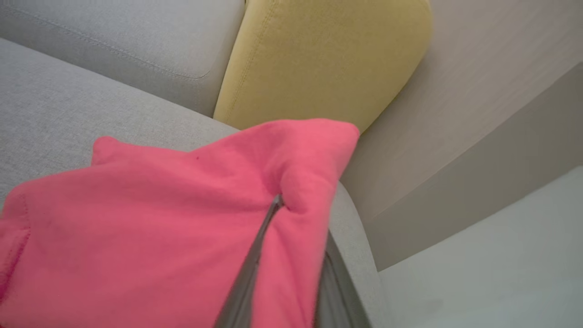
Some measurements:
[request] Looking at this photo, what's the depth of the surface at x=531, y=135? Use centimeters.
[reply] 29.9
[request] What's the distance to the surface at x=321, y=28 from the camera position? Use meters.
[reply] 0.340
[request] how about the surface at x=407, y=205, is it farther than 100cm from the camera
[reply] No.
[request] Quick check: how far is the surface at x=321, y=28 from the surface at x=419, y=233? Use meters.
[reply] 0.455
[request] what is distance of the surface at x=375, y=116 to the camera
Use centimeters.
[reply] 46.6
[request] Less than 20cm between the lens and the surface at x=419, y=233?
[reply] No.
